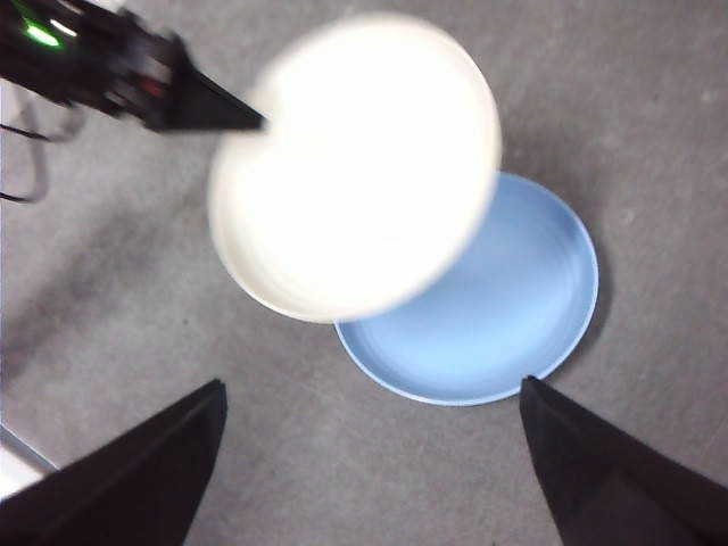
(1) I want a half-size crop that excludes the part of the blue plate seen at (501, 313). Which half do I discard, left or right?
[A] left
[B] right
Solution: B
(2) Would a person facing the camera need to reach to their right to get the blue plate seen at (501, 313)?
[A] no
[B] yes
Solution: A
